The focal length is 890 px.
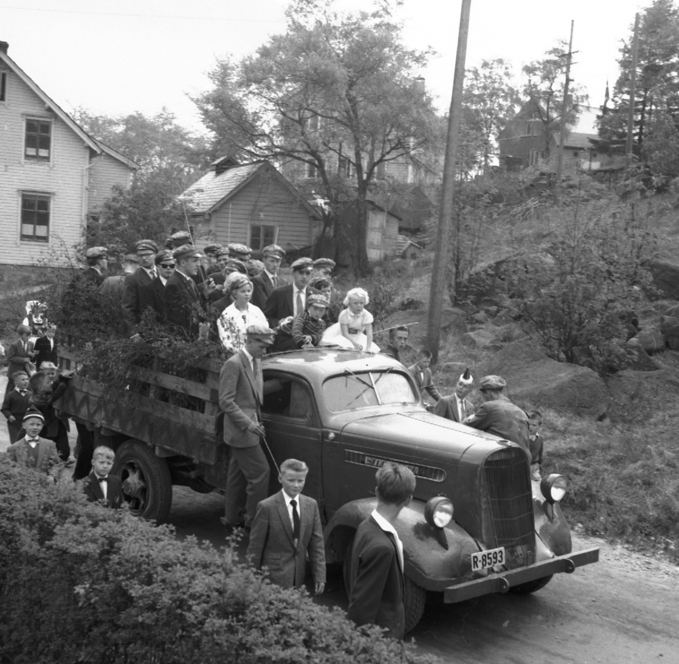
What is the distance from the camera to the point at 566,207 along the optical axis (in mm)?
16296

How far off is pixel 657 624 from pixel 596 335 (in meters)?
7.41

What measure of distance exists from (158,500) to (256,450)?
1.50m

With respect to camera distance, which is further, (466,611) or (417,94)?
(417,94)

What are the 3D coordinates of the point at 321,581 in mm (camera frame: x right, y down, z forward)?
(-123, 1675, 5959)

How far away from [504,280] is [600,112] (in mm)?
42901

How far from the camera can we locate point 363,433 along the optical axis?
7.27 m

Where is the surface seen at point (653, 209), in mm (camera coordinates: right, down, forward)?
(7237, -2826, 20542)

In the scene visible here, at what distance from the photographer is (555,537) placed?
7306 mm

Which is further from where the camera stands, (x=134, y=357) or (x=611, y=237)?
(x=611, y=237)

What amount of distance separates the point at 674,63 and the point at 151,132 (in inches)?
1779

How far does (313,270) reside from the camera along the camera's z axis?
10.2m

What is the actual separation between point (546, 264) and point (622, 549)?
6586 millimetres

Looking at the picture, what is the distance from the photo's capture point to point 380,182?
1375 inches

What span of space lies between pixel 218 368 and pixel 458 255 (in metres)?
13.1

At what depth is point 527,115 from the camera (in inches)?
2184

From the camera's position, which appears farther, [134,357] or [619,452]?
[619,452]

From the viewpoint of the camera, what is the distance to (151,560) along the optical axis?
446cm

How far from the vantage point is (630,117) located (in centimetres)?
3680

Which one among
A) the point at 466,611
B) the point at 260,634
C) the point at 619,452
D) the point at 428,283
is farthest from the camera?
the point at 428,283

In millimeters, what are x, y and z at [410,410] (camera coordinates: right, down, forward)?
(628, 701, 7900)

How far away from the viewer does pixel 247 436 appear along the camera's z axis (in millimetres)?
7540

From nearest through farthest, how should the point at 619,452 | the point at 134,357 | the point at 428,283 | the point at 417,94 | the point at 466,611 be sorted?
the point at 466,611 → the point at 134,357 → the point at 619,452 → the point at 428,283 → the point at 417,94
